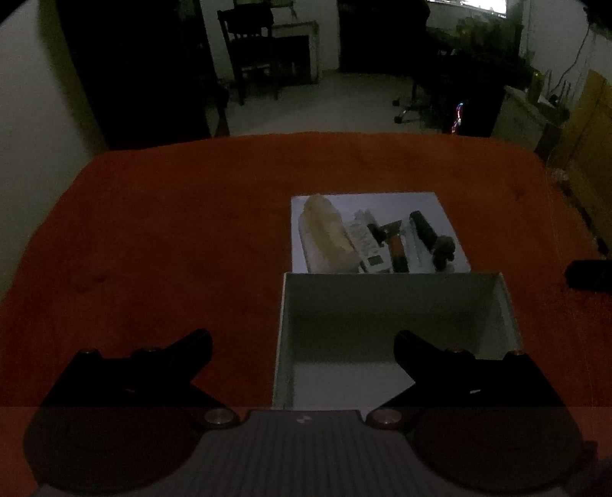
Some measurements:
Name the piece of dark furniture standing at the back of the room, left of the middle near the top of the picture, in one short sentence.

It is a dark chair.

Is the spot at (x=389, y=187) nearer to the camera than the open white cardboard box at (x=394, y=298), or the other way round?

open white cardboard box at (x=394, y=298)

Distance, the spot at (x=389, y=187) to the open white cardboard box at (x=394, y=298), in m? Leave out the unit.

0.376

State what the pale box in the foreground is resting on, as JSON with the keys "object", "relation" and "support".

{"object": "pale box", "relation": "on", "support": "reddish-orange cover"}

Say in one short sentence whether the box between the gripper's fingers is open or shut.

The box is open.

